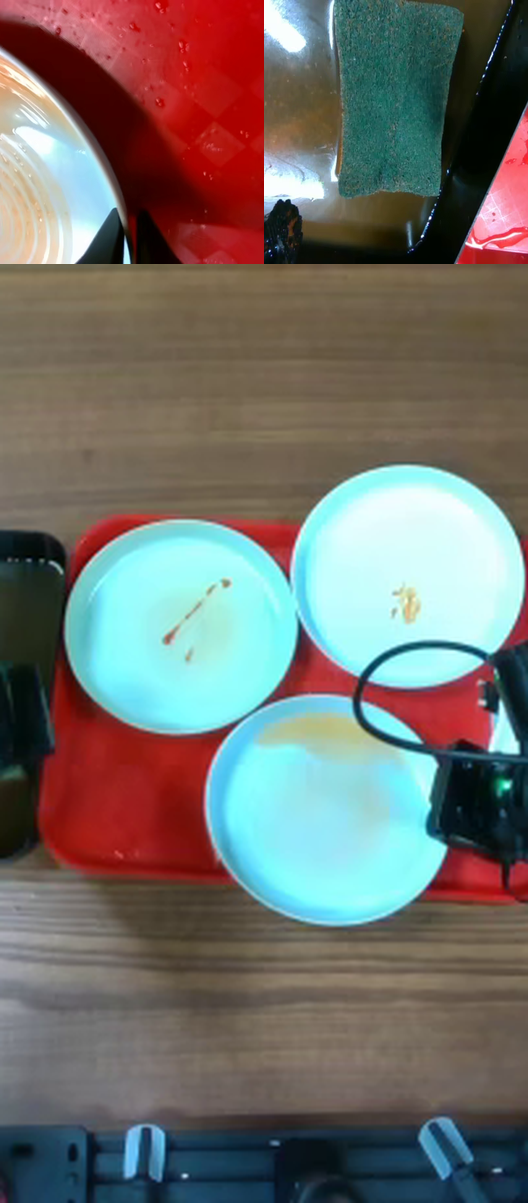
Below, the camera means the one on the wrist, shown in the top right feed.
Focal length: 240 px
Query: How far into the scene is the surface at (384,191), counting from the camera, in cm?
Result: Looks like 15.3 cm.
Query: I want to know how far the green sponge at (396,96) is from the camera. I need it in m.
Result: Maybe 0.134 m.
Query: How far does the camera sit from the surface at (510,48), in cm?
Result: It's about 12.5 cm away.
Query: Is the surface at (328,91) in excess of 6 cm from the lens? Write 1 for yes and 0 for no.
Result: 1
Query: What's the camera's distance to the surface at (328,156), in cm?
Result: The surface at (328,156) sits about 14.4 cm away.
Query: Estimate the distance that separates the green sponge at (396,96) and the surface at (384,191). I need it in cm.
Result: About 6.1 cm, straight-line.
